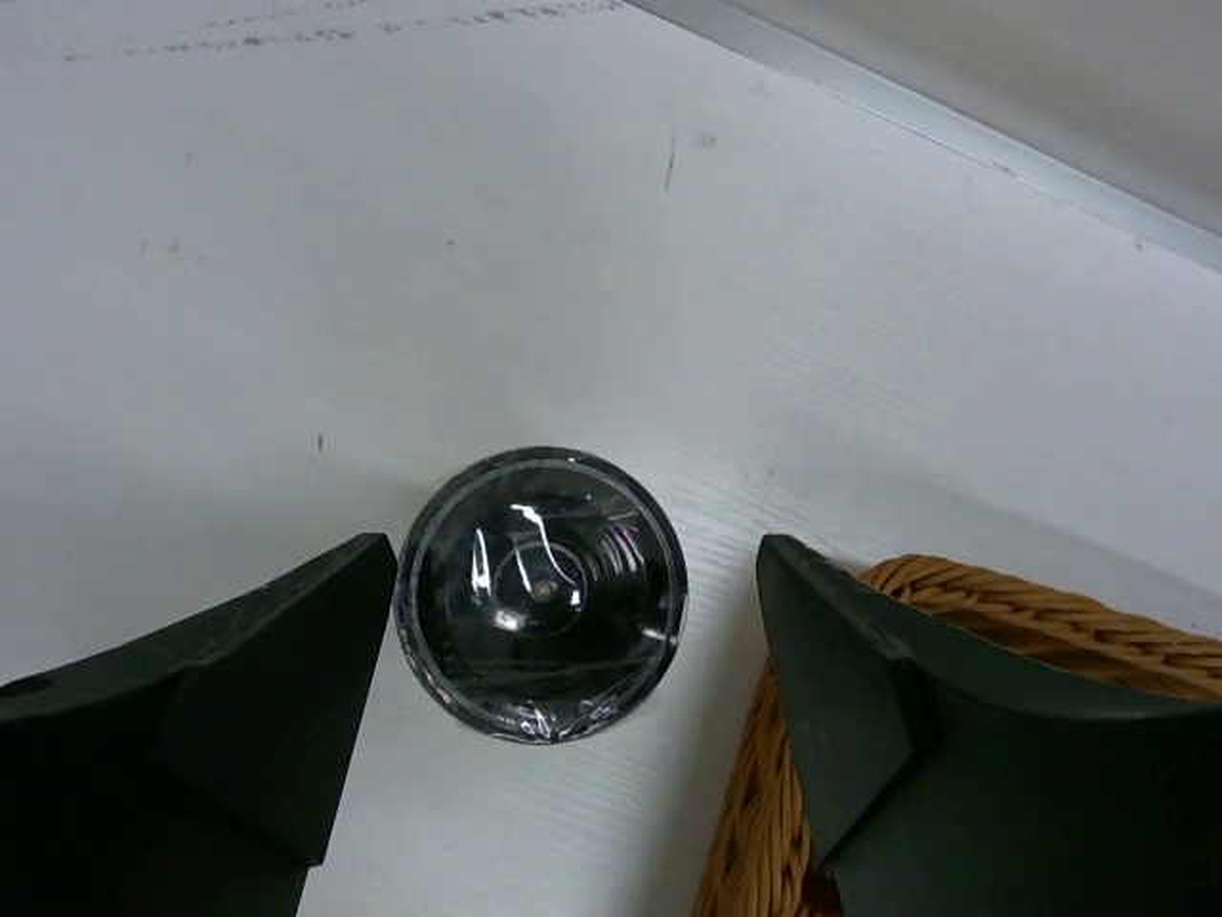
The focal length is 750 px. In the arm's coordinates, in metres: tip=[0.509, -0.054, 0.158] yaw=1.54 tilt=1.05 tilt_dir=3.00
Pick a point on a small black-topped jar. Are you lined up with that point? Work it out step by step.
Small black-topped jar: pixel (541, 591)
Where the gripper would land if lowered straight down: (567, 554)
Offset right in the image ≈ -0.005 m
Offset up in the image ≈ -0.008 m
Image right, in the arm's axes = (cos(yaw), sin(yaw)) = (cos(1.54), sin(1.54)) = (0.031, 1.000)
Image up, in the arm's axes = (-sin(yaw), cos(yaw)) = (-1.000, 0.031)
Move = offset right · image right + offset up · image up = -0.005 · (0.031, 1.000) + (-0.008) · (-1.000, 0.031) = (0.008, -0.005) m
Goal = tip + move = (0.509, -0.054) + (0.008, -0.005) = (0.517, -0.059) m
Length of the move = √(0.008² + (-0.005)²) = 0.009 m
Lined up (within 0.02 m)? 0.009 < 0.02, so yes
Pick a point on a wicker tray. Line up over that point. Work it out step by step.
Wicker tray: pixel (760, 874)
Where the gripper would land if lowered straight down: (567, 554)
Offset right in the image ≈ 0.072 m
Offset up in the image ≈ -0.095 m
Image right, in the arm's axes = (cos(yaw), sin(yaw)) = (cos(1.54), sin(1.54)) = (0.031, 1.000)
Image up, in the arm's axes = (-sin(yaw), cos(yaw)) = (-1.000, 0.031)
Move = offset right · image right + offset up · image up = 0.072 · (0.031, 1.000) + (-0.095) · (-1.000, 0.031) = (0.097, 0.069) m
Goal = tip + move = (0.509, -0.054) + (0.097, 0.069) = (0.606, 0.015) m
Length of the move = √(0.097² + 0.069²) = 0.119 m
Already lined up (within 0.02 m)? 0.119 ≥ 0.02, so no
